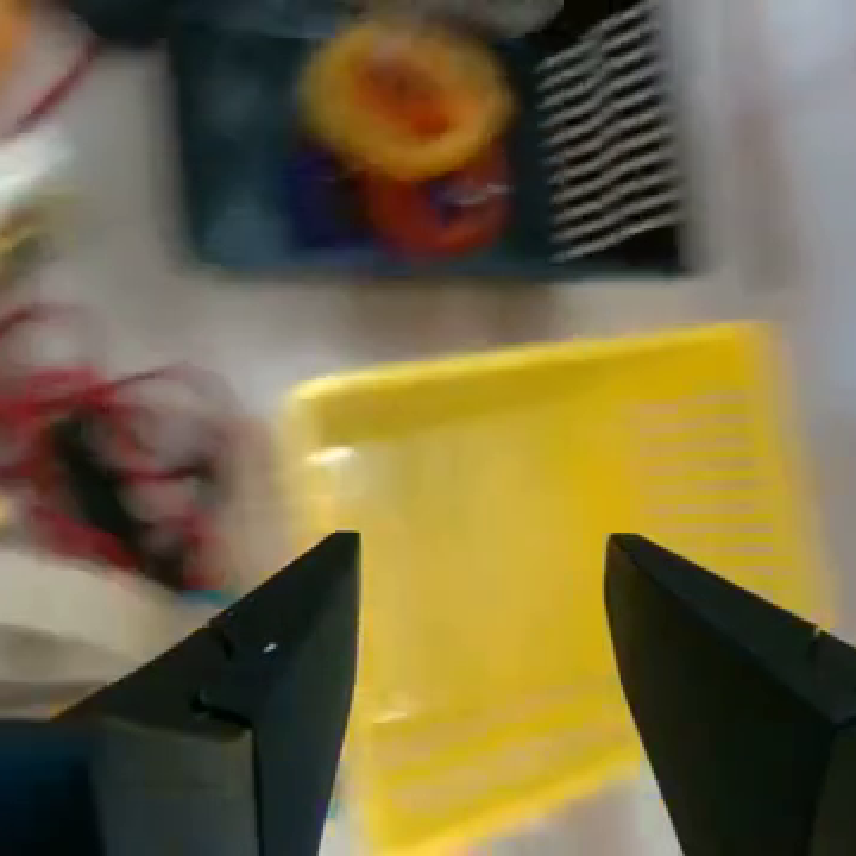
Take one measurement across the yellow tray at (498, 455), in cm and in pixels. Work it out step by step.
True span ≈ 11.4 cm
Edges: (521, 348), (605, 782)
Apparent span = sqrt((605 - 521)^2 + (782 - 348)^2) = 442 px
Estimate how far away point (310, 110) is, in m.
0.236
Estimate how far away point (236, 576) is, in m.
0.215
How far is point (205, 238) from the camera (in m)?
0.220
